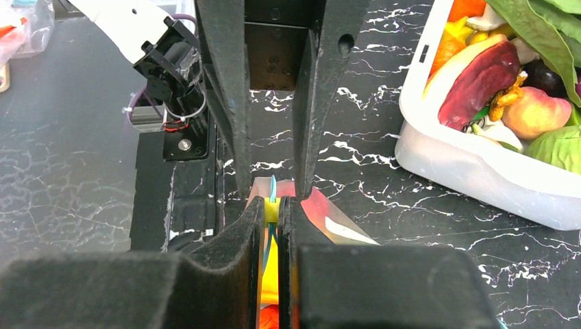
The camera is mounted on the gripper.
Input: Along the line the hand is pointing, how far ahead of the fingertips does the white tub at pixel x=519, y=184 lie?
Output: 4.0 inches in the pointing direction.
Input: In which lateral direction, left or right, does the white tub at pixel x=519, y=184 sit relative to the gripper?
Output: Hmm, right.
